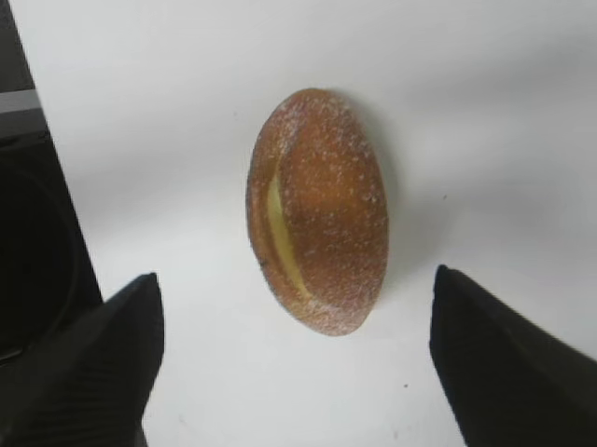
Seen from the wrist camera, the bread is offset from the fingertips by 0.4 inches to the right.
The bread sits 7.5 inches from the camera.
